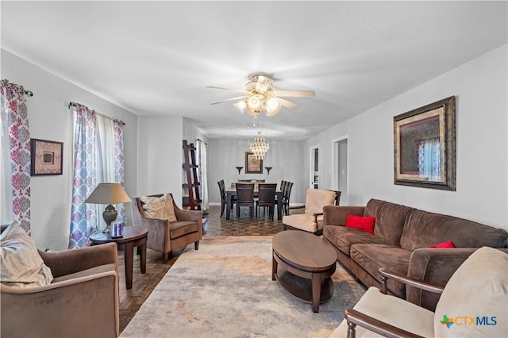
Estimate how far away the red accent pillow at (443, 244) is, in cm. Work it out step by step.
Endpoints: (429, 246), (455, 246)
Actual span ≈ 22.4 cm
Span in pixels = 455 - 429 = 26 px
Focal length ≈ 230 px
Distance = focal length * actual span / span in pixels = 230 * 22.4 / 26 = 198.2 cm
